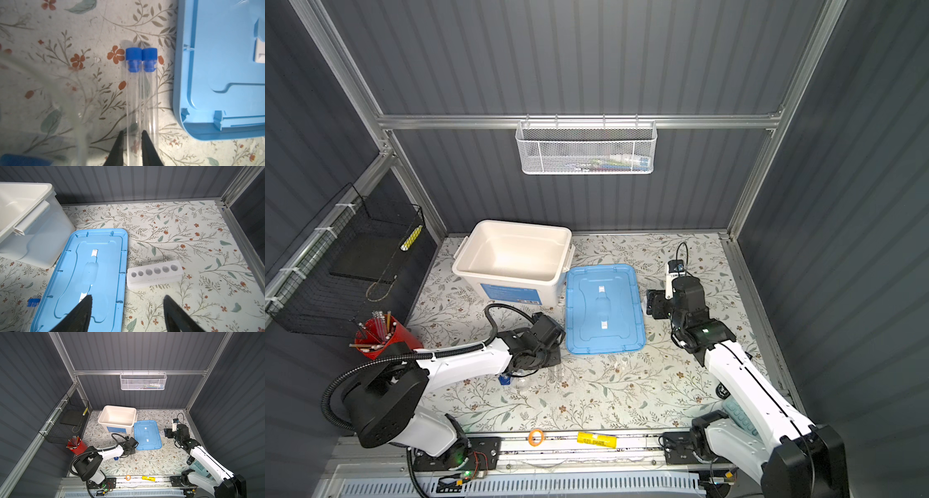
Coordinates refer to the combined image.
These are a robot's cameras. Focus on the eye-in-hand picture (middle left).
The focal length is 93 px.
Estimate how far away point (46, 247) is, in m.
0.30
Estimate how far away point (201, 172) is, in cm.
36.7
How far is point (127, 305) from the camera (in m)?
0.25
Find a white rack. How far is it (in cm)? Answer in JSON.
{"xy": [155, 273], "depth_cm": 23.8}
